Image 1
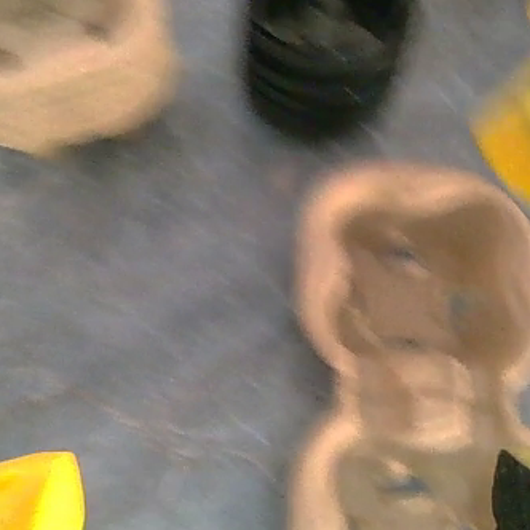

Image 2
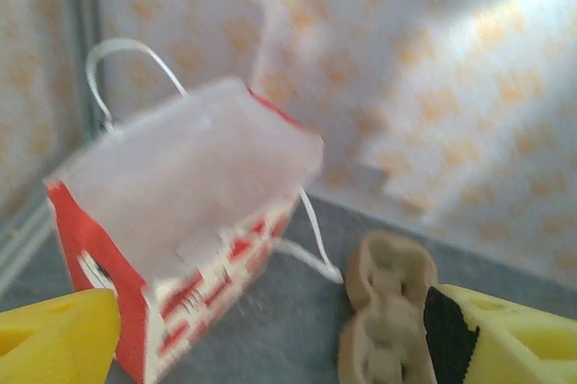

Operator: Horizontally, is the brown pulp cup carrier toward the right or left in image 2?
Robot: Right.
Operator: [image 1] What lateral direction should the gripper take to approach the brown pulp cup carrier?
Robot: Left.
